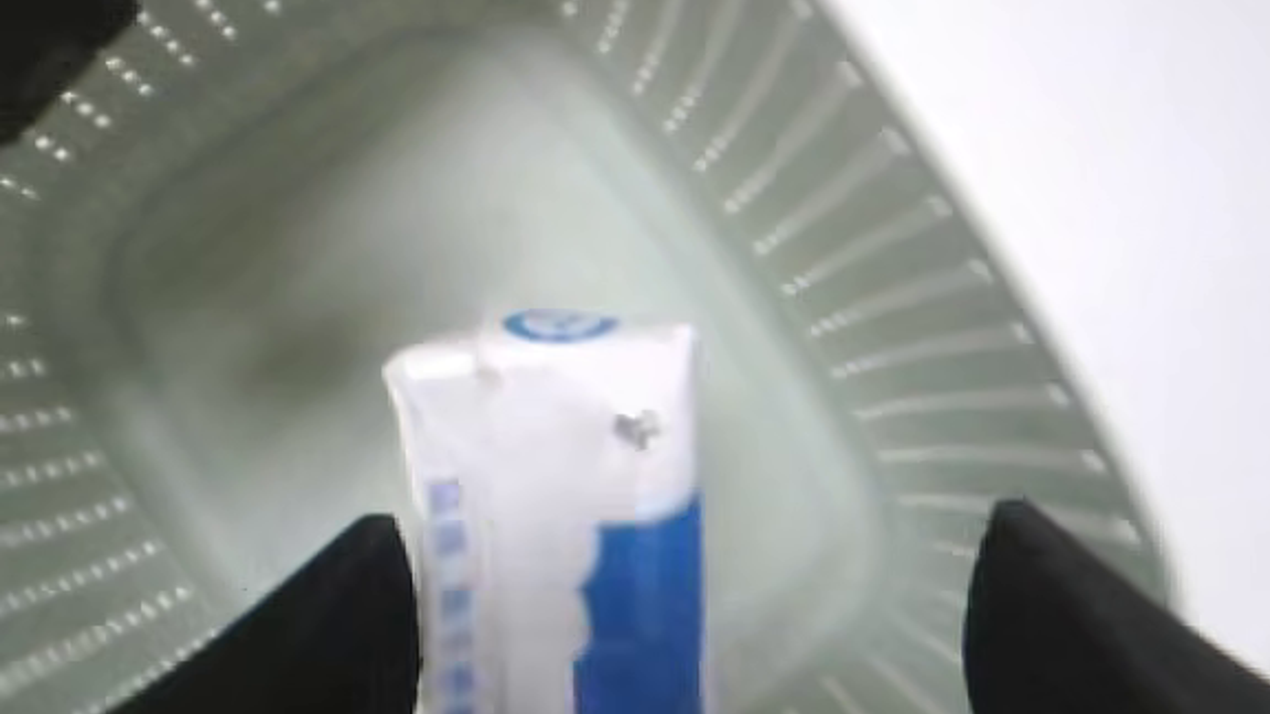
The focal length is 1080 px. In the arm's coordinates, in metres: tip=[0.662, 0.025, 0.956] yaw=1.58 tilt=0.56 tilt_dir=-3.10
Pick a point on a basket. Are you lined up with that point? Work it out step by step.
Basket: at (927, 393)
Going straight down, the gripper lands at: (698, 552)
Error right in the image: about 0.058 m
Error up in the image: about 0.040 m
Image right, in the arm's axes = (cos(yaw), sin(yaw)) = (cos(1.58), sin(1.58)) = (-0.009, 1.000)
Image up, in the arm's axes = (-sin(yaw), cos(yaw)) = (-1.000, -0.009)
Move = error right * image right + error up * image up = 0.058 * (-0.009, 1.000) + 0.040 * (-1.000, -0.009) = (-0.041, 0.058) m
Goal = tip + move = (0.662, 0.025) + (-0.041, 0.058) = (0.621, 0.083) m
Length of the move = sqrt((-0.041)^2 + 0.058^2) = 0.071 m
Lined up (within 0.02 m)? 0.071 >= 0.02, so no
